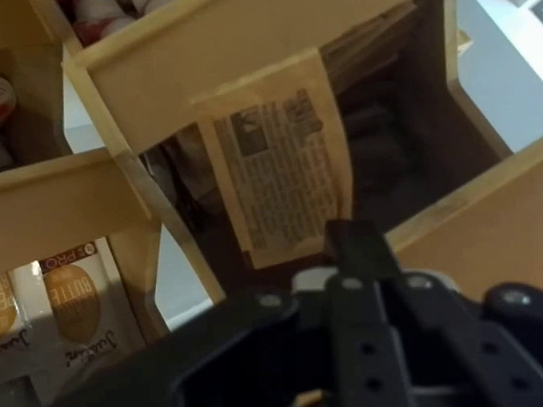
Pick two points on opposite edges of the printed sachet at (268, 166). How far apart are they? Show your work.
Physical span ≈ 4.2 cm
Edge pixels: (217, 185), (345, 139)
Span in pixels = √((345 - 217)² + (185 - 139)²) = 136 px
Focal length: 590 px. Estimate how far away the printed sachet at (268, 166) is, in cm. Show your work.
Distance = focal length × physical span / span in pixels = 590 × 4.2 / 136 = 18.2 cm
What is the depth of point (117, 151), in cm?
23.5
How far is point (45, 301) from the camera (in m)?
0.331
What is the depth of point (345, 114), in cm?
33.8
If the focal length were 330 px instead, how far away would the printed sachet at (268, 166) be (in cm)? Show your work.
Distance = focal length × physical span / span in pixels = 330 × 4.2 / 136 = 10.2 cm
